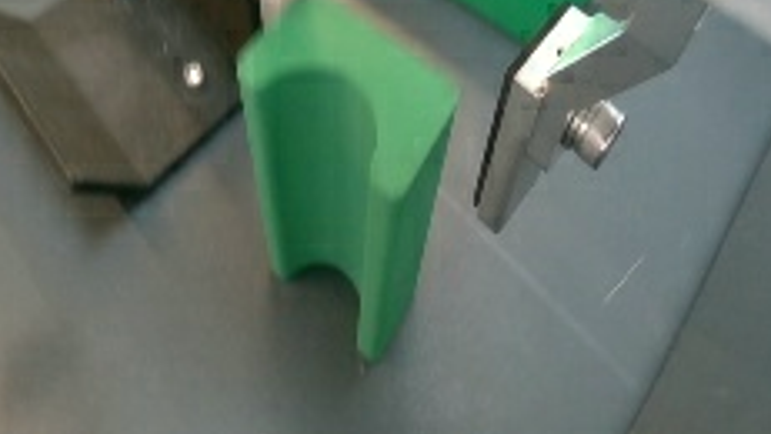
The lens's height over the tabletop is 21.5cm.
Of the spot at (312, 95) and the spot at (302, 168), the spot at (302, 168) is lower.
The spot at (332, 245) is 1.9cm above the tabletop.
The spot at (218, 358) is 0.0cm above the tabletop.
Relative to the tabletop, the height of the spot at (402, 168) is 10.0cm.
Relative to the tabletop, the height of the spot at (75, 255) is 0.0cm.
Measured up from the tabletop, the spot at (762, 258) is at 2.1cm.
